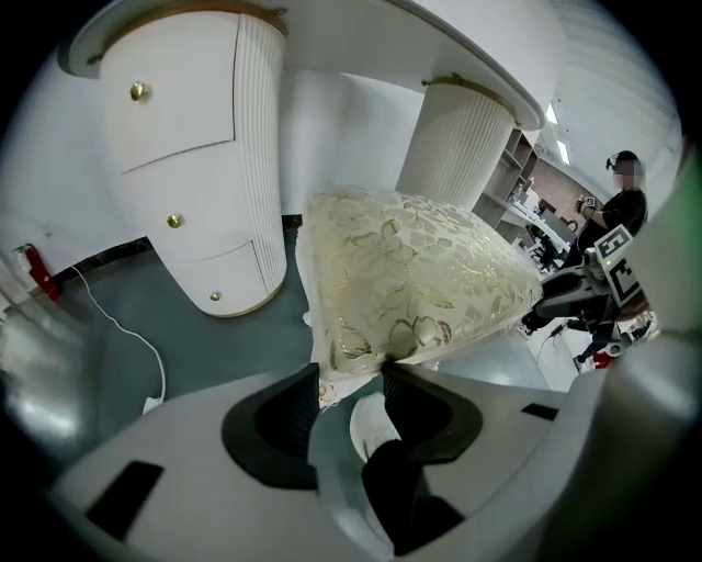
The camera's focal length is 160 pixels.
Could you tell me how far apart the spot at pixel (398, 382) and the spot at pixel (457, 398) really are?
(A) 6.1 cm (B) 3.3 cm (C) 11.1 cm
B
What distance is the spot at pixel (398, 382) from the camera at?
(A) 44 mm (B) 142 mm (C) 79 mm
C
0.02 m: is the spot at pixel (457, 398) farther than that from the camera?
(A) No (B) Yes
B
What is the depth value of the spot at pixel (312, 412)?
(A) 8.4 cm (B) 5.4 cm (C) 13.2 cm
A
